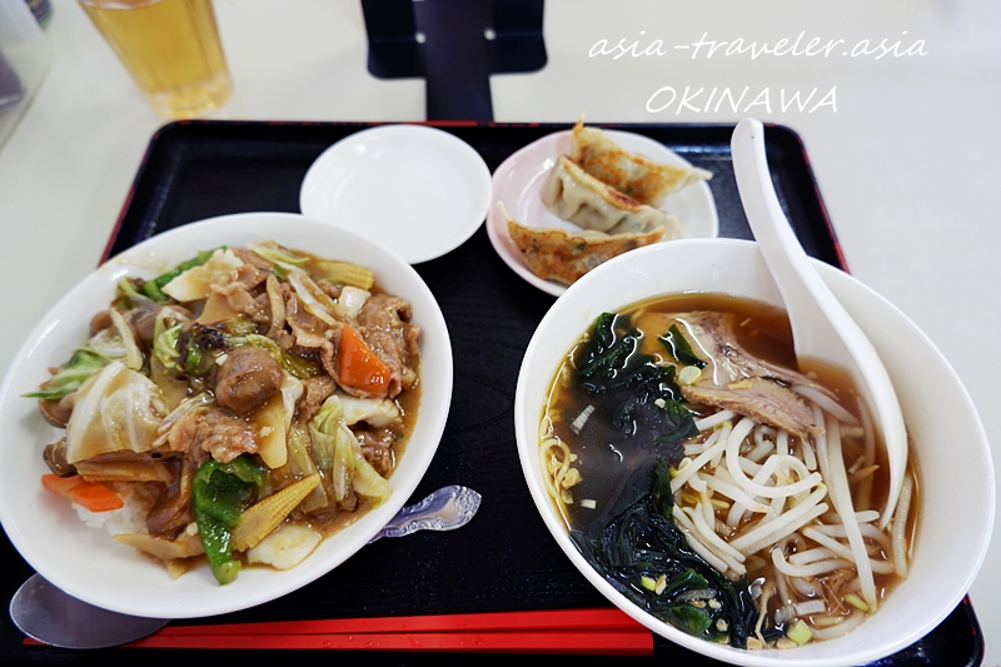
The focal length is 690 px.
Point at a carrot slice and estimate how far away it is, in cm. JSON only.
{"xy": [83, 492], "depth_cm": 25.5}
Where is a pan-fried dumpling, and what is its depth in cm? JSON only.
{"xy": [572, 249], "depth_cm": 33.8}
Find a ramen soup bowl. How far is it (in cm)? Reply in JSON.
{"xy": [920, 401], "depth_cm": 23.7}
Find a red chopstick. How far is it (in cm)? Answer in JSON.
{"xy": [426, 632], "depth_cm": 25.0}
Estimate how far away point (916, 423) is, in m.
0.239
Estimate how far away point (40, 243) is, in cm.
38.4
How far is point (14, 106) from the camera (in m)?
0.442
